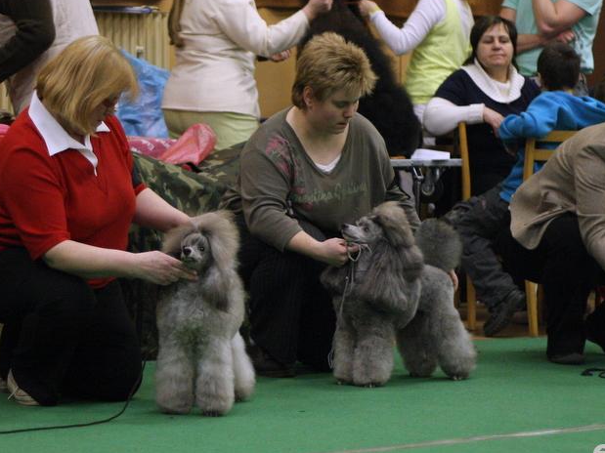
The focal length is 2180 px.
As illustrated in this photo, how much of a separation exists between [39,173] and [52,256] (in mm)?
235

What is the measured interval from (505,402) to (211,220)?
1110 millimetres

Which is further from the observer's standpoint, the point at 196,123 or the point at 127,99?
the point at 196,123

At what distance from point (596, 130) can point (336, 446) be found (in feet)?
8.91

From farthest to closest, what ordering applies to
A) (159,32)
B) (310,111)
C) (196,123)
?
(159,32), (196,123), (310,111)

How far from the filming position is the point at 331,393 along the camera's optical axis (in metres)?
6.76

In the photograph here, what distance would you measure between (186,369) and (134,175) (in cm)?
107

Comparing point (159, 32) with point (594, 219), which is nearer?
point (594, 219)

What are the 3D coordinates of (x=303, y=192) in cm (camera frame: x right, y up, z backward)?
(0, 11, -736)

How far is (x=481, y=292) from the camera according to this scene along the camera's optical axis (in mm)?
9662

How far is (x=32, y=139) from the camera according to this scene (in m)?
6.07

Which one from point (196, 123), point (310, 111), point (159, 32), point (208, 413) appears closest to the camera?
point (208, 413)

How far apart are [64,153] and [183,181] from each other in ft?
6.26

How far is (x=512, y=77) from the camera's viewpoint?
10701mm

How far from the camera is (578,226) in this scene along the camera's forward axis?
7.75m

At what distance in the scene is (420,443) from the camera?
5348 mm

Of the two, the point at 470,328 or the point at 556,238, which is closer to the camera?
the point at 556,238

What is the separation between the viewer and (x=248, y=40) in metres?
9.24

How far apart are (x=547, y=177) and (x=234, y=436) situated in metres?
2.81

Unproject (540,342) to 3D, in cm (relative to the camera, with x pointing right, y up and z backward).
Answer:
(99, -49, -910)

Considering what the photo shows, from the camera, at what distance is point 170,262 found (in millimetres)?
5851

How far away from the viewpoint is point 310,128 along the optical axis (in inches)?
291

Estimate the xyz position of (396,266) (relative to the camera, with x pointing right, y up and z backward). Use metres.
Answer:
(0.29, -0.12, -6.72)
